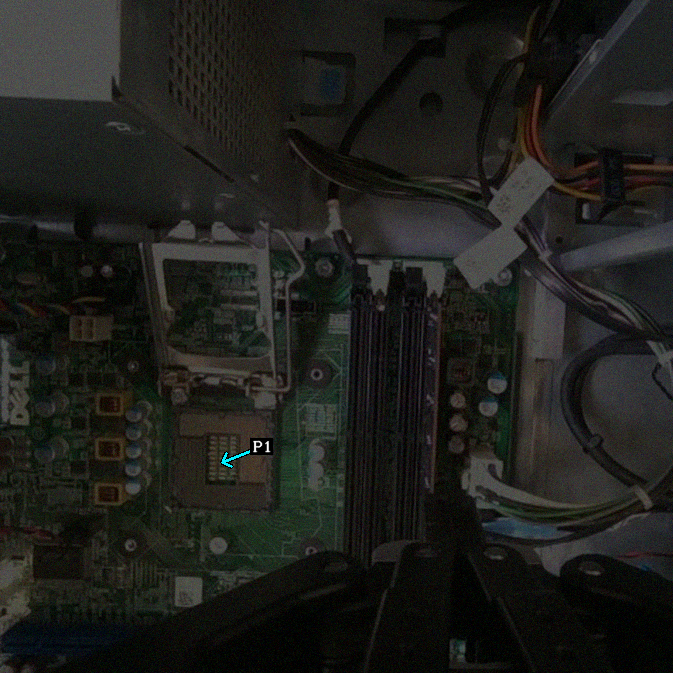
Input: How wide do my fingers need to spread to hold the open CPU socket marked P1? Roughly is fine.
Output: 4 cm.
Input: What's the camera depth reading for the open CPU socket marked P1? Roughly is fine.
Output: 23 cm.
